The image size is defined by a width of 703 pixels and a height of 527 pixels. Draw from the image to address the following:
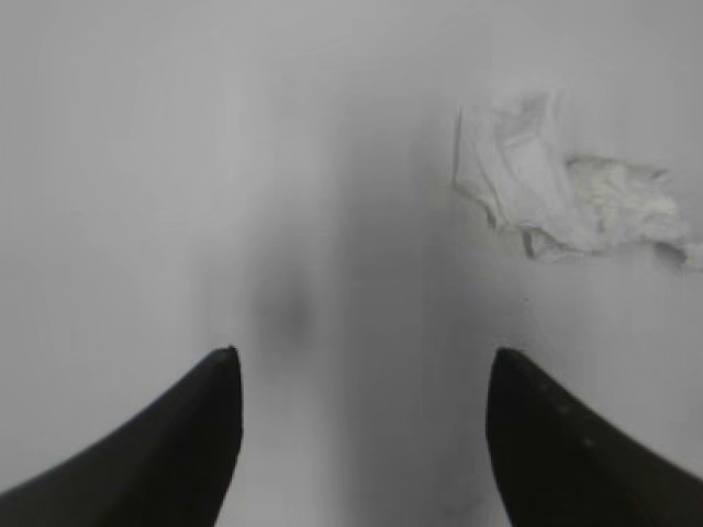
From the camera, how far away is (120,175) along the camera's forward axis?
0.635 ft

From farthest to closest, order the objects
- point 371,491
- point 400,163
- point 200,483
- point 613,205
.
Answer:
point 371,491
point 400,163
point 613,205
point 200,483

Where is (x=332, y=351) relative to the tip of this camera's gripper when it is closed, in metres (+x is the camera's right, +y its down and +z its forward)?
(-0.010, 0.010, 0.090)

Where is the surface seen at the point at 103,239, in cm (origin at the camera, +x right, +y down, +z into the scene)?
(-9.0, -0.2, 19.7)

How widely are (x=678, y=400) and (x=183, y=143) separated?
0.220 meters

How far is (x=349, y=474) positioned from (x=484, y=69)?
166 millimetres

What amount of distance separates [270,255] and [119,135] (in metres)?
0.068

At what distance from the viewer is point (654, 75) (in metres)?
0.201

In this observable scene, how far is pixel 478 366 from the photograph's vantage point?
0.706 feet

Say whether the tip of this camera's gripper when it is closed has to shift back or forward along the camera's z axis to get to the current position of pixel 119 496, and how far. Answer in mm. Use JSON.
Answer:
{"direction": "back", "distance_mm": 54}

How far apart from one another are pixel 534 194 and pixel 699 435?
0.138 meters

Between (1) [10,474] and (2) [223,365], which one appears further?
(1) [10,474]

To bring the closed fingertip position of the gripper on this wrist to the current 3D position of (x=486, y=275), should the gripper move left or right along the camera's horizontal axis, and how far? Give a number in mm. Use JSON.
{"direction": "right", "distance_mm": 50}

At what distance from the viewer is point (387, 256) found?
0.205 metres

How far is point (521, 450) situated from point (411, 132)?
126 mm

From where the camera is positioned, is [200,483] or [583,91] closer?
[200,483]

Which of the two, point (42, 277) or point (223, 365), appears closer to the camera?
point (223, 365)

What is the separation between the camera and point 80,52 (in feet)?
0.611

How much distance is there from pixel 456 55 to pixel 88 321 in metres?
0.166

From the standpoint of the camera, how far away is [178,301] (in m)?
0.203

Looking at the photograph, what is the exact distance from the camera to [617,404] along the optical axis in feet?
0.727

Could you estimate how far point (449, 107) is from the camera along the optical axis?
0.197 metres

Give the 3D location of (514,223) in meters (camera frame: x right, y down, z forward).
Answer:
(0.055, -0.007, 0.182)

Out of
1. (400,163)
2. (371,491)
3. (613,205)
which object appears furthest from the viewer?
(371,491)

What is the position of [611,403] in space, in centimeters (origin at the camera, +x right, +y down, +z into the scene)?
(10.5, 6.4, 22.1)

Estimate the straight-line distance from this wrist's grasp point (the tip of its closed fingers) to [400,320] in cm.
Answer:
9.1

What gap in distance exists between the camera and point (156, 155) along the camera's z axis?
0.634 ft
